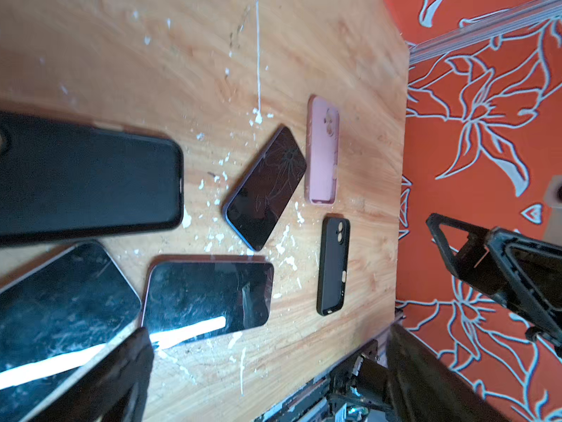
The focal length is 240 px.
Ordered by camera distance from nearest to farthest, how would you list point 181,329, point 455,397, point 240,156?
point 455,397 < point 181,329 < point 240,156

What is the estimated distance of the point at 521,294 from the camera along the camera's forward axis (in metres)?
0.21

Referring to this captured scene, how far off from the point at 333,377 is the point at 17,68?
531mm

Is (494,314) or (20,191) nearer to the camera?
(20,191)

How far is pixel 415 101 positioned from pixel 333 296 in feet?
2.10

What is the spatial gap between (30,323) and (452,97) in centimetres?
91.3

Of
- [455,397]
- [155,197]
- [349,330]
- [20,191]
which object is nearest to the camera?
[455,397]

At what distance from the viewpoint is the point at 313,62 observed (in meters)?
0.35

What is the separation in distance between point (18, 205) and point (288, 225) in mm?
262

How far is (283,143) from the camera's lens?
0.30 meters

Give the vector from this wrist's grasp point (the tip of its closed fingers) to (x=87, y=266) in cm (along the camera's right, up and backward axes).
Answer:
(-12.9, 1.2, -6.3)

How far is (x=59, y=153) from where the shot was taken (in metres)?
0.15

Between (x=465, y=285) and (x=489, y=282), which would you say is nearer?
(x=489, y=282)

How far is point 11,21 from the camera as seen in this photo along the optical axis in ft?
0.42

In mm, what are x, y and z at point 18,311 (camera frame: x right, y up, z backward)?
(-160, -57, -134)

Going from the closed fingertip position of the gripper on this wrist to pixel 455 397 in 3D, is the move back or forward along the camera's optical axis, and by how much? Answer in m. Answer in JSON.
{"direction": "back", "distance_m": 0.029}

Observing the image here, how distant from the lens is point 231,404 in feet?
0.89

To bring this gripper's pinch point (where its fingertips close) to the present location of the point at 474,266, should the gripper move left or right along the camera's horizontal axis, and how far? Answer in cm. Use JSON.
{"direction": "right", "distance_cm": 24.4}

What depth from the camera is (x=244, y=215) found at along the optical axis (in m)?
0.26

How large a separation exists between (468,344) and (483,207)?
0.33 metres

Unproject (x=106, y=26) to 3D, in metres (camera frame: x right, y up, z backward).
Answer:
(-0.131, 0.129, -0.163)

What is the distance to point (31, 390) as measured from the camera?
14.1cm

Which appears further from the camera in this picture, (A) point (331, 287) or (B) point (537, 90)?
(B) point (537, 90)

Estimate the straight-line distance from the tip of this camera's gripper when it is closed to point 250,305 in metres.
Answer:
0.18

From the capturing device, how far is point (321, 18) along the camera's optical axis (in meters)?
0.36

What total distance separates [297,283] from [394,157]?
44.6 cm

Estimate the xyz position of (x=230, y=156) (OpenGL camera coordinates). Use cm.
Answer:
(-5.5, 5.6, -25.3)
